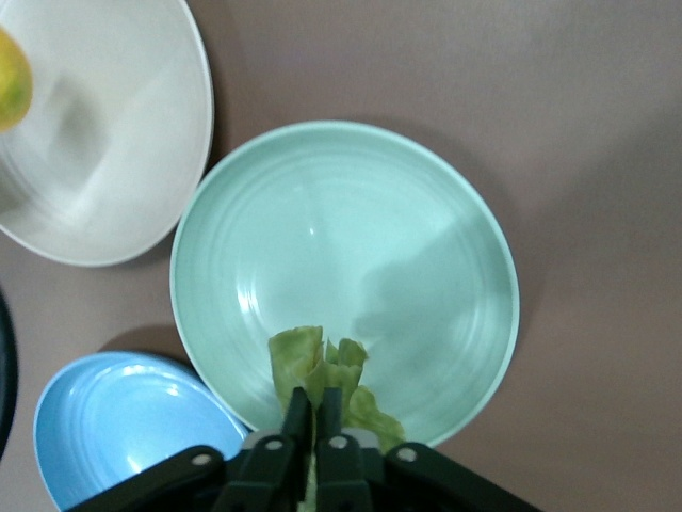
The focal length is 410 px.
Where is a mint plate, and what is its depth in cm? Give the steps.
Pixel: (352, 256)
Endpoints: (171, 263), (519, 297)
Apparent size = sqrt((519 - 171)^2 + (297 - 263)^2) = 350 px
Real size ≈ 20.1 cm
Depth = focal length * real size / apparent size = 410 * 20.1 / 350 = 23.5 cm
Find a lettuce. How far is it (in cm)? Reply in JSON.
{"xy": [320, 368], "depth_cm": 15.6}
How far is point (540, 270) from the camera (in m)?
0.228
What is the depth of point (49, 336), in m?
0.328
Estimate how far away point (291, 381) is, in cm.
15.7
